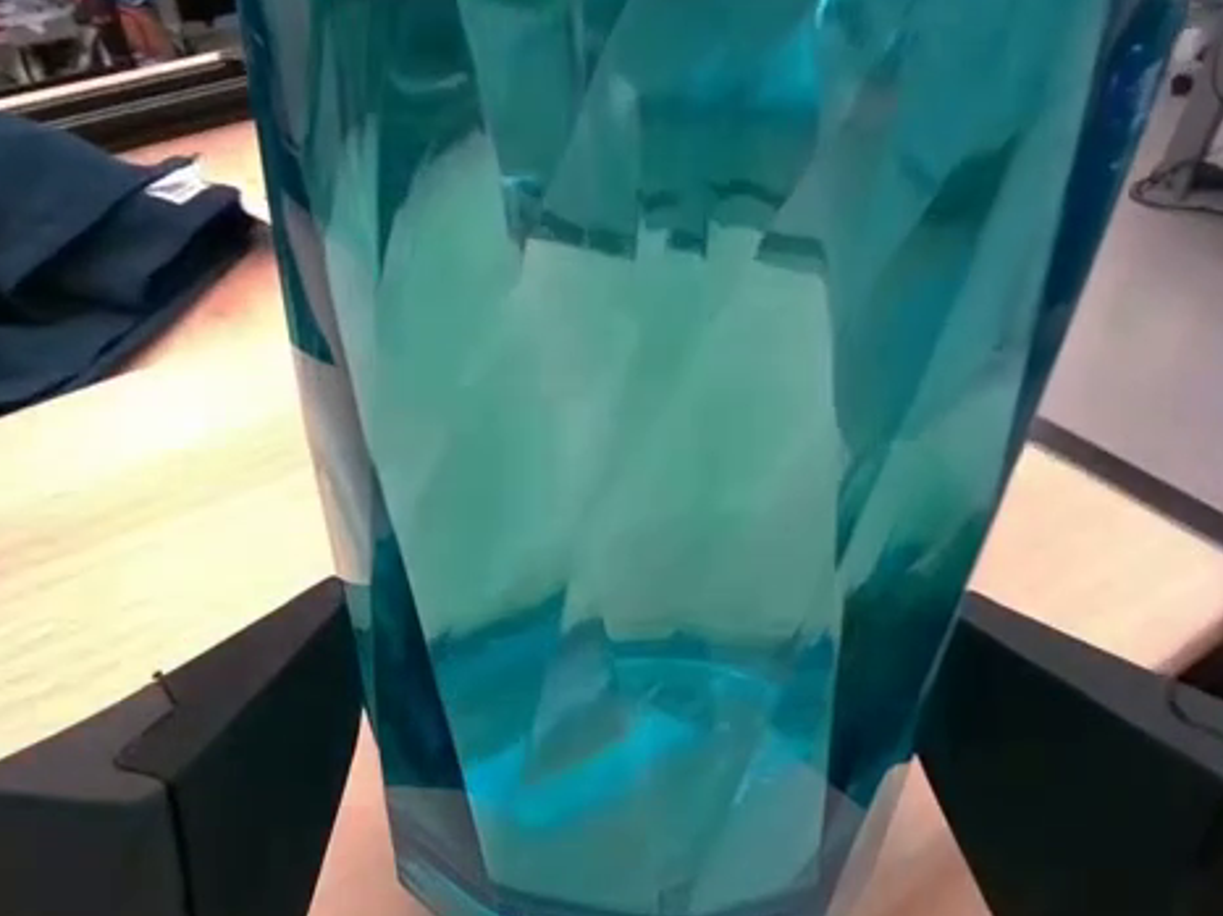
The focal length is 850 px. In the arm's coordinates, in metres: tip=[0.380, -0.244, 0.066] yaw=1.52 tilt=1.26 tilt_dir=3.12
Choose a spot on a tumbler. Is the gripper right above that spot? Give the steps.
Tumbler: pixel (686, 381)
Spot straight below the gripper: (629, 770)
Error right in the image ~ 0.004 m
Error up in the image ~ -0.019 m, ignoring height (the point only appears above the landing spot because of the viewpoint)
Image right, in the arm's axes = (cos(yaw), sin(yaw)) = (cos(1.52), sin(1.52)) = (0.051, 0.999)
Image up, in the arm's axes = (-sin(yaw), cos(yaw)) = (-0.999, 0.051)
Move = error right * image right + error up * image up = 0.004 * (0.051, 0.999) + (-0.019) * (-0.999, 0.051) = (0.019, 0.003) m
Goal = tip + move = (0.380, -0.244) + (0.019, 0.003) = (0.399, -0.241) m
Length of the move = sqrt(0.019**2 + 0.003**2) = 0.019 m
Lined up (within 0.02 m)? 0.019 < 0.02, so yes
